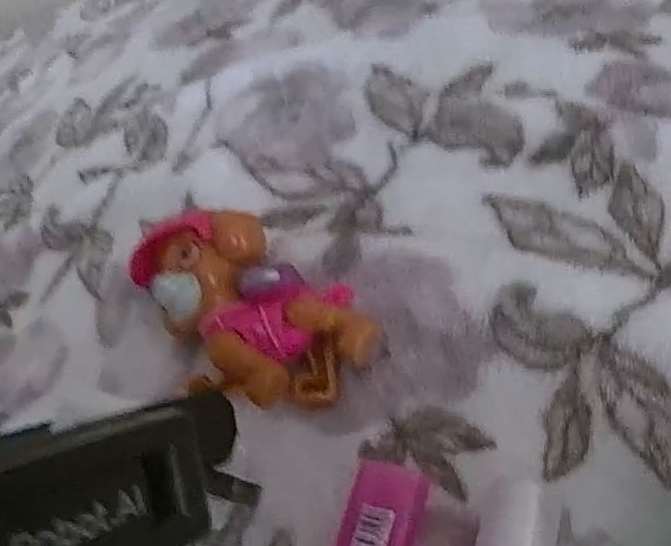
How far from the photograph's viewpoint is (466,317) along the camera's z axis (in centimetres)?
16.7

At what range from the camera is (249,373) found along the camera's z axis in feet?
0.539

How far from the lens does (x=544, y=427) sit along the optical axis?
149 millimetres

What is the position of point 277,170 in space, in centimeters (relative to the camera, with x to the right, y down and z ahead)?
(-2.3, -4.0, 23.9)

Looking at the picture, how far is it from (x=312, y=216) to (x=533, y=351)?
0.313 ft

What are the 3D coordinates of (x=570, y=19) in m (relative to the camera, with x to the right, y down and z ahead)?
(0.094, -0.119, 0.245)

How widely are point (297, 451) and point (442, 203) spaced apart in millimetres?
93

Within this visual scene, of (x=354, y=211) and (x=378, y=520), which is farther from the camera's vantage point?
(x=354, y=211)

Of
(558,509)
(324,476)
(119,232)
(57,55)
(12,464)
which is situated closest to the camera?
(12,464)

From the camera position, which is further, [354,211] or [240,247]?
[354,211]

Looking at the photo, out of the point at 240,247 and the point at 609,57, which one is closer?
the point at 240,247

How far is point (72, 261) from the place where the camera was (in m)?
0.258

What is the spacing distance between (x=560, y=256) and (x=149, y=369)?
14.1 centimetres

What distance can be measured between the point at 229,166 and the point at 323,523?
0.148m

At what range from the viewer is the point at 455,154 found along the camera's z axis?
8.45 inches

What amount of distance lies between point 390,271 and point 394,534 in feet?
0.248

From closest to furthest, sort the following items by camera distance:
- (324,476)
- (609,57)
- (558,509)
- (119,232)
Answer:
(558,509) → (324,476) → (609,57) → (119,232)

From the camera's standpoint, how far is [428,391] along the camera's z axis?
0.167 meters

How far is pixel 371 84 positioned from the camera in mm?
253

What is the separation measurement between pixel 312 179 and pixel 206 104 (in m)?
0.093

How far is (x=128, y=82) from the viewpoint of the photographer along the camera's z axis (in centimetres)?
34.2

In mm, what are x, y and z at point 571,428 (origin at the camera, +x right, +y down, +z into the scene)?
(61, 39, 146)

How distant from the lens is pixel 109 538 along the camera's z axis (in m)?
0.069
